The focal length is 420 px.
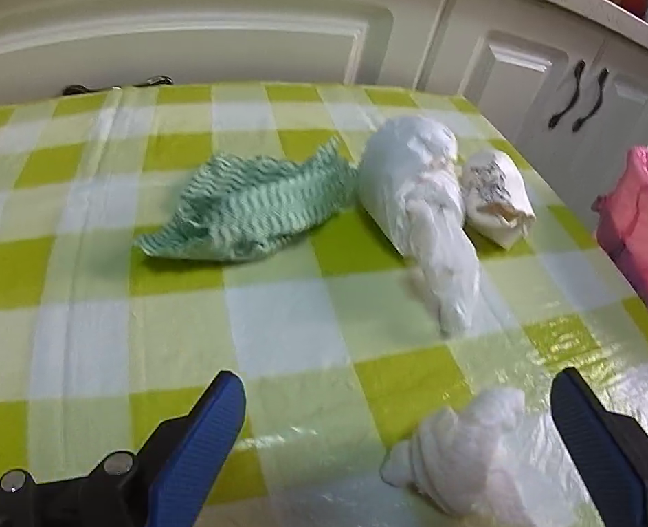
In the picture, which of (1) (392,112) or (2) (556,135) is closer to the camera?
(1) (392,112)

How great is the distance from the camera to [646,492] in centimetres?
5.5

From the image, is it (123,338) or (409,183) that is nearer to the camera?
(123,338)

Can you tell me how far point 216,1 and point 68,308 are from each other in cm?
33.2

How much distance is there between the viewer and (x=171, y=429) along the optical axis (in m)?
0.091

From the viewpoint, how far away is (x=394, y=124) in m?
0.262

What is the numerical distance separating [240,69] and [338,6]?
127 mm

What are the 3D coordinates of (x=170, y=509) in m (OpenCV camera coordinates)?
(-0.034, 0.050, 0.074)

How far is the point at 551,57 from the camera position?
0.502 meters

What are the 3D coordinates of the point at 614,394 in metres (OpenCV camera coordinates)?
(0.180, 0.085, 0.213)

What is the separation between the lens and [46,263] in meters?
0.224

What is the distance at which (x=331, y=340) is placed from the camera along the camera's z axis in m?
0.220

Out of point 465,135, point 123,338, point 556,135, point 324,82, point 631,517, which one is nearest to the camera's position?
point 631,517

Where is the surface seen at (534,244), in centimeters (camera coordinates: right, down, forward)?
(16.5, -1.5, 30.5)

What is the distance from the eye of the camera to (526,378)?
0.710 feet

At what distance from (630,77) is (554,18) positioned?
245 mm

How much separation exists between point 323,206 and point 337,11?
281mm

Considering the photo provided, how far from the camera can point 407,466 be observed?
163mm

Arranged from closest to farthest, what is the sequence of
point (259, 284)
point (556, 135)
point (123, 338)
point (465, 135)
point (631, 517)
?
1. point (631, 517)
2. point (123, 338)
3. point (259, 284)
4. point (465, 135)
5. point (556, 135)

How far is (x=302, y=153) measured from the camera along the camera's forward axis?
13.35 inches

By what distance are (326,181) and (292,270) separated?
57 millimetres

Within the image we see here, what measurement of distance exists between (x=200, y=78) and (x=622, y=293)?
0.469 meters
